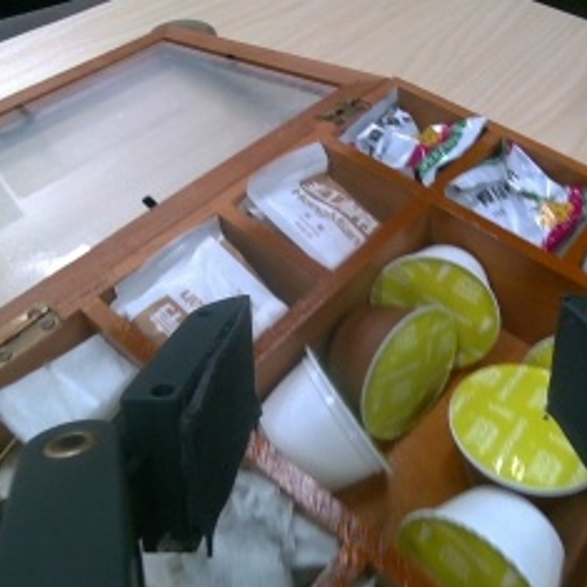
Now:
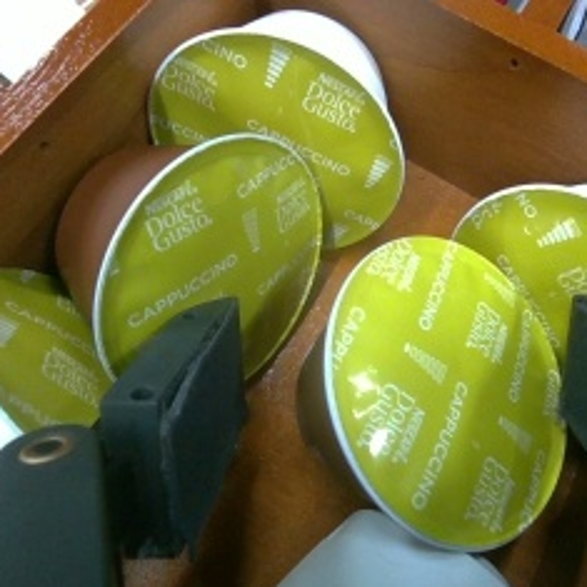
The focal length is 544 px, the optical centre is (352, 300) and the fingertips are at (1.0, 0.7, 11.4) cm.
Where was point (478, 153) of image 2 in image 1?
[535, 323]
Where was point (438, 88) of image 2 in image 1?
[516, 288]
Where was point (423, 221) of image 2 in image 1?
[504, 358]
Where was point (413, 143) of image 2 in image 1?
[503, 315]
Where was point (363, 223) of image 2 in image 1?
[474, 353]
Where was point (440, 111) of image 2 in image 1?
[517, 300]
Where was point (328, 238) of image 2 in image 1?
[456, 360]
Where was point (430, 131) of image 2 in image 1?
[510, 310]
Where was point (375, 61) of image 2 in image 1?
[486, 273]
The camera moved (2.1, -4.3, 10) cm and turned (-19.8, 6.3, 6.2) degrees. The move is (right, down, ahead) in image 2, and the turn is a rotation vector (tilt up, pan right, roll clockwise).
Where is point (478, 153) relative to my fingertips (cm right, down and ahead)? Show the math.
In image 1: (535, 323)
Lens distortion: small
Without the rotation = (535, 323) rotated by (19.8, -6.3, -6.2) degrees = (469, 115)
Shift in y = 115 − 153 = -38 px
Pixels from centre = 115 − 300 = -185 px
Depth = (focal length × move down − pixels from centre × move ahead) ÷ shift = (544 × (-4.3) − (-185) × 10) ÷ (-38) = (-2339.2 − (-1850)) ÷ (-38) = -489.2 ÷ (-38) = 12.9 cm
Right of the camera = (x − centre x) × depth ÷ focal length = (478 − 352) × 12.9 ÷ 544 = 3.0 cm
Down from the camera = (y − centre y) × depth ÷ focal length = (153 − 300) × 12.9 ÷ 544 = -3.5 cm
From the fingertips = (right, down, depth) − fingertips = (3.0, -3.5, 12.9) − (1.0, 0.7, 11.4) = (2.0, -4.2, 1.5) cm
Would the fingertips close on that exact spot? no
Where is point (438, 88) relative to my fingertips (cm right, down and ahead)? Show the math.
In image 1: (516, 288)
Lens distortion: small, but the point shifts too little to triangulate reliably
Depth by eye ≈ 11.9 cm
Right of the camera = (x − centre x) × depth ÷ focal length = (438 − 352) × 11.9 ÷ 544 = 1.9 cm
Down from the camera = (y − centre y) × depth ÷ focal length = (88 − 300) × 11.9 ÷ 544 = -4.6 cm
From the fingertips = (right, down, depth) − fingertips = (1.9, -4.6, 11.9) − (1.0, 0.7, 11.4) = (0.9, -5.3, 0.5) cm
Would the fingertips close on that exact spot? no
